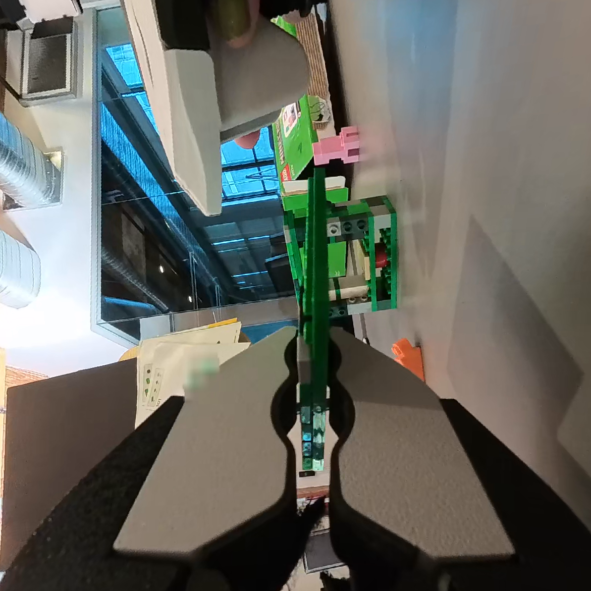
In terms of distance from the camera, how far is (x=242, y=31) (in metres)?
0.156

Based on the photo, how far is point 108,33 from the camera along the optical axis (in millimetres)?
4188

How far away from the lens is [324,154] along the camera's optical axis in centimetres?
37.1

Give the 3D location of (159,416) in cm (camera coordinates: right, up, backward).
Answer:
(-3.0, -2.8, -8.8)

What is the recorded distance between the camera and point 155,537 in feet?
0.199

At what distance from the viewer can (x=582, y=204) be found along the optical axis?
76 mm

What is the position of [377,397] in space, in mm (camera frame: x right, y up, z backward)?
(19, -25, -92)

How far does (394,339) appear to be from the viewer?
0.289m

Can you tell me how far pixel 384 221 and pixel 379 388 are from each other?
161mm

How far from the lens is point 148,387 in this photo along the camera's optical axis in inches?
22.21

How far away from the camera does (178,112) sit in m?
0.154

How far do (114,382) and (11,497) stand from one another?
258 mm

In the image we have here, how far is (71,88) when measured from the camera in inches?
144.54

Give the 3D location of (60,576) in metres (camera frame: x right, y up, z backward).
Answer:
(-0.035, -0.042, -0.055)
